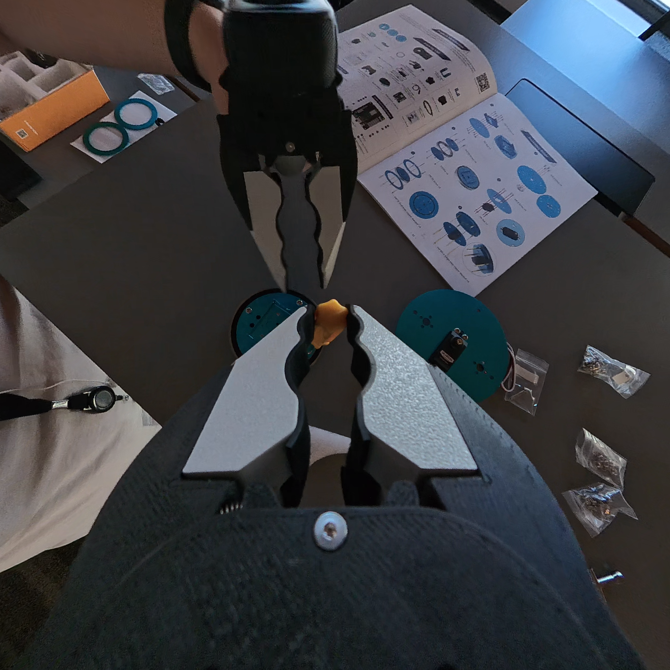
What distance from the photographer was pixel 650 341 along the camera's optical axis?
1.166 ft

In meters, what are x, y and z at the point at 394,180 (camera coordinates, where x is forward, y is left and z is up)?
(0.360, -0.076, 0.198)

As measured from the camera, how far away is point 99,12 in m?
0.214

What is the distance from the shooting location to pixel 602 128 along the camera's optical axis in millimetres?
437

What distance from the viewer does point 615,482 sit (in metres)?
0.301

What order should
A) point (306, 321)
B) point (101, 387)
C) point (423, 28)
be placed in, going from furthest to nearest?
point (423, 28), point (101, 387), point (306, 321)

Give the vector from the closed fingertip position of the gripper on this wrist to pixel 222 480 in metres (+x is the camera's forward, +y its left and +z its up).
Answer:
(-0.091, 0.023, -0.045)

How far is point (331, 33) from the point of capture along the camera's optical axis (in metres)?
0.105

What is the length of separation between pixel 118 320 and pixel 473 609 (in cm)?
33.8

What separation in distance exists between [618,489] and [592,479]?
0.067 feet

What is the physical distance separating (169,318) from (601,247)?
548 mm

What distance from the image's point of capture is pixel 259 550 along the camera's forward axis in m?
0.048

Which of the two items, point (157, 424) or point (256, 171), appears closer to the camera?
point (256, 171)

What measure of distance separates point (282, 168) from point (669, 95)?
6.193ft

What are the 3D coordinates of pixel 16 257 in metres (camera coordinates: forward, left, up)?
(0.279, 0.316, 0.077)

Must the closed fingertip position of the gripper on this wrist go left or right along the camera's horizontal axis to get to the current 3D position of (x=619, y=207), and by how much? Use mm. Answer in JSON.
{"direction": "right", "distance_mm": 410}

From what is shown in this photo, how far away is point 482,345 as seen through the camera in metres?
0.290

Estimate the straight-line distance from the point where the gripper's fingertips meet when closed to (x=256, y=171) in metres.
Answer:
0.126

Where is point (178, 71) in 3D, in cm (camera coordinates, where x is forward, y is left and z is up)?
(23.2, 12.9, 21.7)

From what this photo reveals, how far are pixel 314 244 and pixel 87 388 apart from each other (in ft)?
0.992

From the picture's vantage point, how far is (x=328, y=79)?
11.6 cm

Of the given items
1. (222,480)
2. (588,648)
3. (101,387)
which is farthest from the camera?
(101,387)

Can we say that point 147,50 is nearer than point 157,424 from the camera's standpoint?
Yes

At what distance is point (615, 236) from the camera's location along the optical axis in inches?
15.32

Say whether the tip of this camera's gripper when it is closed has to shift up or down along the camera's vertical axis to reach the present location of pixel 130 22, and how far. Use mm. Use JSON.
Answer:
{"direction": "up", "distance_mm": 223}

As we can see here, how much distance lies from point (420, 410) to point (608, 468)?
14.72 inches

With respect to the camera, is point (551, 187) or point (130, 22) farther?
point (551, 187)
